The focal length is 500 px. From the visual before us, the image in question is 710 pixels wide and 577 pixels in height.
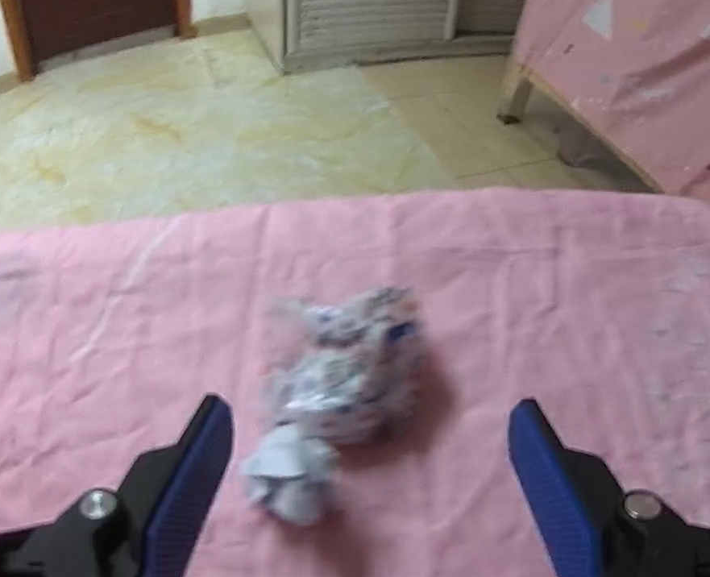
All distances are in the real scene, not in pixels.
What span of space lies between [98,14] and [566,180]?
2130 mm

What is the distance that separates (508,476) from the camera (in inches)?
6.87

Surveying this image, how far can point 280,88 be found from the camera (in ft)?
5.846

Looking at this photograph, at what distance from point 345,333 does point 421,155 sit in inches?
57.62

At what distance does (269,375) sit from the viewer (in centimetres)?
19.2

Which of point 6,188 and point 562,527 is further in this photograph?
point 6,188

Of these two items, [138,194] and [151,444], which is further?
[138,194]

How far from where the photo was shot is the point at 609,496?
78 millimetres

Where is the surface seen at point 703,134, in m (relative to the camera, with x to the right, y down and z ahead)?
(0.895, -0.400, 1.006)

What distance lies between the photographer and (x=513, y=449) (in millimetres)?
113

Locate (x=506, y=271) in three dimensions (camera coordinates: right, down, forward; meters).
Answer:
(0.075, -0.008, 0.239)

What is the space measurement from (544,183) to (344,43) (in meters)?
0.996

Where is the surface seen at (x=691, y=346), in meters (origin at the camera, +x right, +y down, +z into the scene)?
(0.177, 0.030, 0.217)

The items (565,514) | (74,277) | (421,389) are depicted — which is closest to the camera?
(565,514)

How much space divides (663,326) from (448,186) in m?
1.288

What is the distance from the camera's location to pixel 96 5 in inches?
70.65

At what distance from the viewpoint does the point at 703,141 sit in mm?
1011

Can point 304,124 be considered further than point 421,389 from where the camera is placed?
Yes

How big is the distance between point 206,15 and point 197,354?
7.915 ft

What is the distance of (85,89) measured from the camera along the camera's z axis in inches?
69.66

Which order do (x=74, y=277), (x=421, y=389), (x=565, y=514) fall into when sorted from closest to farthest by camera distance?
(x=565, y=514) → (x=421, y=389) → (x=74, y=277)

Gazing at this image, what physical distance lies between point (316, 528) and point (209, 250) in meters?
0.138

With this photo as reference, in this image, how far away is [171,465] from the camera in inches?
3.43
